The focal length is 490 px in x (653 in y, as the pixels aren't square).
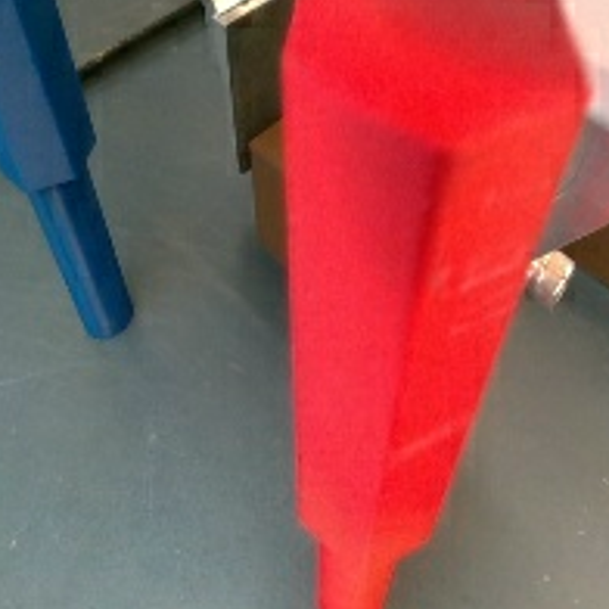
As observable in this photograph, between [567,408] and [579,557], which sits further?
[567,408]

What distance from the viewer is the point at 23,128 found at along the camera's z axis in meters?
0.10

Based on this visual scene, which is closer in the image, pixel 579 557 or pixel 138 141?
pixel 579 557

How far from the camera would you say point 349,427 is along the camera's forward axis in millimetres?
49

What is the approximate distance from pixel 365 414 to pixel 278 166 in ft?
0.36

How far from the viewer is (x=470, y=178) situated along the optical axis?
3.2cm

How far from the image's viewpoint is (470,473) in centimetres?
12.6

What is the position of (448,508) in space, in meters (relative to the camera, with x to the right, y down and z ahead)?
(0.037, 0.039, 0.121)

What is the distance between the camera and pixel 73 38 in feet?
0.70

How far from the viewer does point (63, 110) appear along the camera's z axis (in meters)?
0.11

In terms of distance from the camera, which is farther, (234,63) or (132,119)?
(132,119)

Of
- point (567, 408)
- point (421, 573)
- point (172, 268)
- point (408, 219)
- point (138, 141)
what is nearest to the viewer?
point (408, 219)

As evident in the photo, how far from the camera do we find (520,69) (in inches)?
1.30

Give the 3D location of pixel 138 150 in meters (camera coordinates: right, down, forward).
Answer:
(-0.066, -0.046, 0.197)

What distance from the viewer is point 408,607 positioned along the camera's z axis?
10.9 centimetres

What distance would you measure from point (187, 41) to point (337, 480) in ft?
0.73

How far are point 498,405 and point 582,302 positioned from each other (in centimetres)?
4.6

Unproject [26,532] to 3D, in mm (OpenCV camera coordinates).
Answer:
(-68, 42, 119)

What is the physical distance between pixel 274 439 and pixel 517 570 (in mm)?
65

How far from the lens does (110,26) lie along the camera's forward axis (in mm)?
223

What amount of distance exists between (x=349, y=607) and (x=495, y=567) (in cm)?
4.6

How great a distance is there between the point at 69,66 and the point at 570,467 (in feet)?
0.47

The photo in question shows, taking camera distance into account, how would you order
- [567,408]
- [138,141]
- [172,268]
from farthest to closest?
[138,141] → [172,268] → [567,408]
